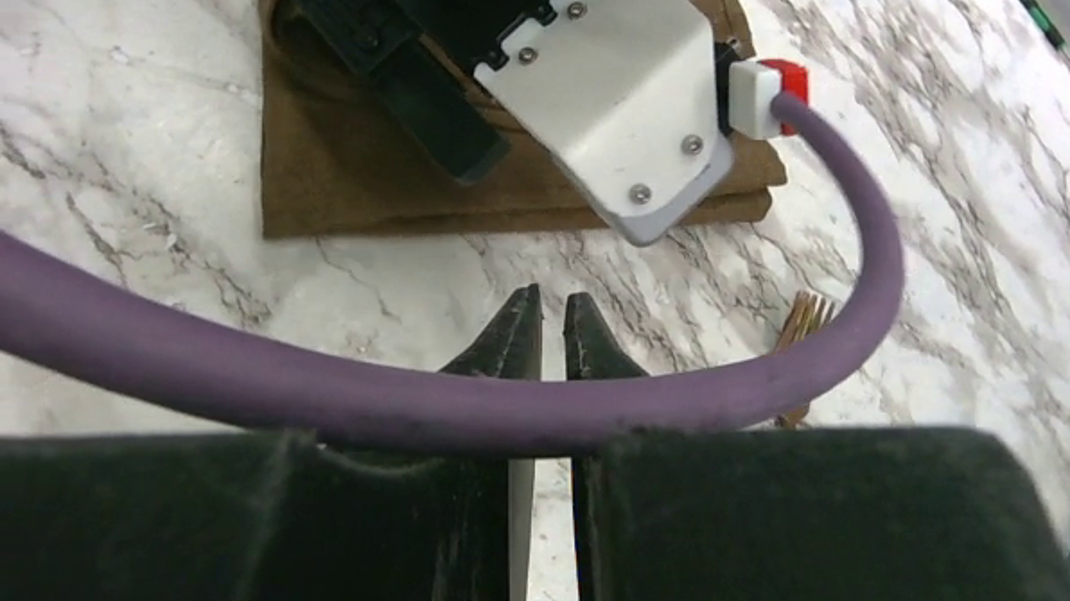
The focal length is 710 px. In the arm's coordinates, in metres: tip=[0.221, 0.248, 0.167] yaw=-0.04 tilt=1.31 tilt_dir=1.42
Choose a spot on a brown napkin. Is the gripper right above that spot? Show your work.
Brown napkin: pixel (345, 171)
Going straight down, the gripper lands at: (424, 413)
Offset right in the picture ≈ -0.043 m
Offset up in the picture ≈ 0.095 m
Picture right, in the arm's axes = (cos(yaw), sin(yaw)) = (cos(-0.04), sin(-0.04)) = (0.999, -0.040)
Picture up, in the arm's axes = (-sin(yaw), cos(yaw)) = (0.040, 0.999)
Move = offset right × picture right + offset up × picture up = -0.043 × (0.999, -0.040) + 0.095 × (0.040, 0.999) = (-0.039, 0.097) m
New position = tip + move = (0.221, 0.248) + (-0.039, 0.097) = (0.182, 0.345) m
Distance to move = √((-0.039)² + 0.097²) = 0.105 m
Lined up (within 0.02 m)? 0.105 ≥ 0.02, so no
